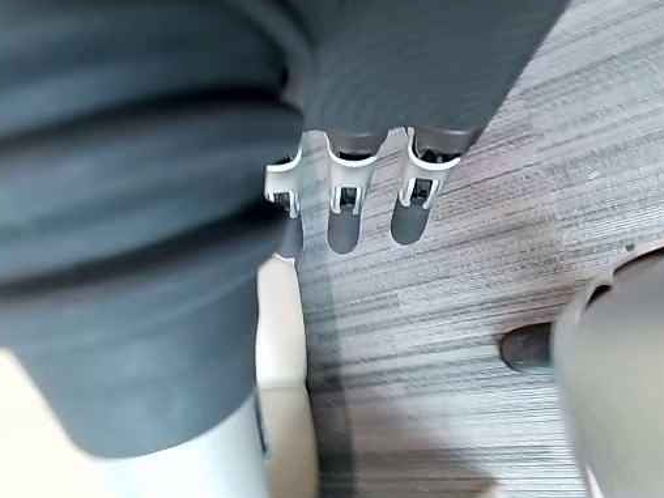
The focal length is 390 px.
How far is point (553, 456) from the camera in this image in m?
0.502

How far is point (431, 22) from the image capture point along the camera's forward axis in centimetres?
6.5

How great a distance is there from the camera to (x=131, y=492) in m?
0.058

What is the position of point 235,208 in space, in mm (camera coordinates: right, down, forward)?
(-14, -6, 59)

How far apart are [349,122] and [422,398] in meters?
0.563

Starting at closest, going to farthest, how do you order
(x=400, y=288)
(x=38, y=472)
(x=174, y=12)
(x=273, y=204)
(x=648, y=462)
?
(x=174, y=12), (x=273, y=204), (x=648, y=462), (x=38, y=472), (x=400, y=288)

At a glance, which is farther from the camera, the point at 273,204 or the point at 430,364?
the point at 430,364

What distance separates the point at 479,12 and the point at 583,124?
1.972 feet

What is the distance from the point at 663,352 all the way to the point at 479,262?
0.443 metres

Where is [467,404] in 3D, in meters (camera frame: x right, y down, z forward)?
(0.190, 0.220, 0.552)

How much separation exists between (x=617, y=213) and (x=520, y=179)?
0.406ft

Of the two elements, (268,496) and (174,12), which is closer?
(174,12)

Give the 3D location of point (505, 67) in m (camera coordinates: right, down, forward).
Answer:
(0.033, -0.035, 0.080)

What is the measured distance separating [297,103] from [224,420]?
54mm

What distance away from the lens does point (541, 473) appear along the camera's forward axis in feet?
1.648

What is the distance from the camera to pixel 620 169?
535 mm

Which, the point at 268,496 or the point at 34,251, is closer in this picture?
the point at 34,251

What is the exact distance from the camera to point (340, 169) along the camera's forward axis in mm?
154

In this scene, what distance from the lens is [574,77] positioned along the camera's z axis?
57.5 centimetres

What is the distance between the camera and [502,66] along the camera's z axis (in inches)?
3.12

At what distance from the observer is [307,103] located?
2.96 inches

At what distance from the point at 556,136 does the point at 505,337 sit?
0.938 feet

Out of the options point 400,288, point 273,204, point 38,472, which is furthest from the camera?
point 400,288
